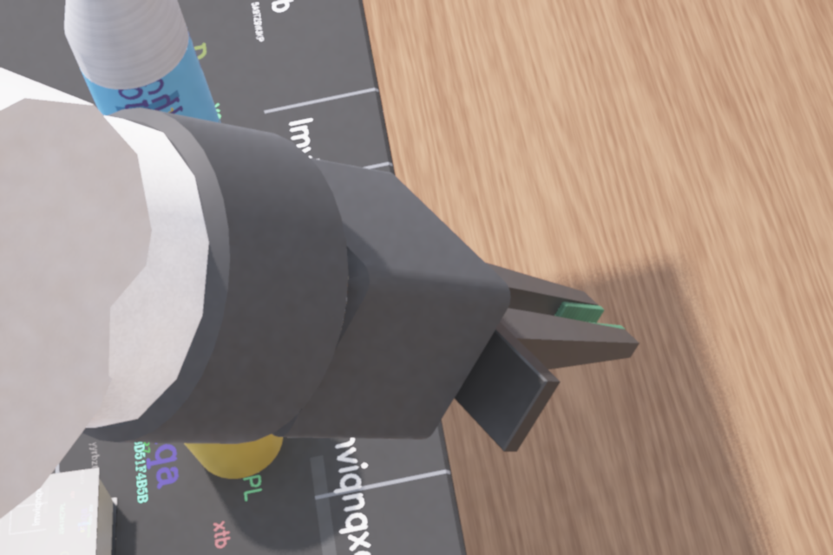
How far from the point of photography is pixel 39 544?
814mm

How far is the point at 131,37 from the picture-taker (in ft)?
2.765

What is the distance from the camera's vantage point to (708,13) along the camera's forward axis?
1.860 metres

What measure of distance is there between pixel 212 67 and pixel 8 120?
75.7cm

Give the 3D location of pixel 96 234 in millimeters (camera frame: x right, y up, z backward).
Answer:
(-60, 8, -313)

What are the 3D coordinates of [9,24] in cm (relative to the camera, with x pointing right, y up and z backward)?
(-26.0, 16.2, -107.2)

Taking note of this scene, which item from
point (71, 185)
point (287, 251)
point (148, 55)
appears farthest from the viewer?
point (148, 55)

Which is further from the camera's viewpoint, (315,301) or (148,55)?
(148,55)

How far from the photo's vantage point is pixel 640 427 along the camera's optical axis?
5.161 feet

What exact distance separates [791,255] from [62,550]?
102.1 centimetres

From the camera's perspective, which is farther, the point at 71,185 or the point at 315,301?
the point at 315,301

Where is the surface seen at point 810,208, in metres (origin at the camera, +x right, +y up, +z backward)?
(0.397, 0.070, -1.691)

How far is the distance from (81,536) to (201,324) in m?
0.499

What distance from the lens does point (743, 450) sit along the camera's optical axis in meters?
1.545

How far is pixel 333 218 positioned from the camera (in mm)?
368

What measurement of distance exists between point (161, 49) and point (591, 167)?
0.955 m

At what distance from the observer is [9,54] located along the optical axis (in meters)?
1.057

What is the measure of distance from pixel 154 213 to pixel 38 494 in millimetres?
527

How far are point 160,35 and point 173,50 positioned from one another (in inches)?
0.58

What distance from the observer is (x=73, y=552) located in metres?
0.809

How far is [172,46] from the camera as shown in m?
0.862

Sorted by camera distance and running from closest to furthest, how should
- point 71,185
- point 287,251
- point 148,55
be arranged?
point 71,185
point 287,251
point 148,55

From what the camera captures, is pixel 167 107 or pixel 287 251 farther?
pixel 167 107
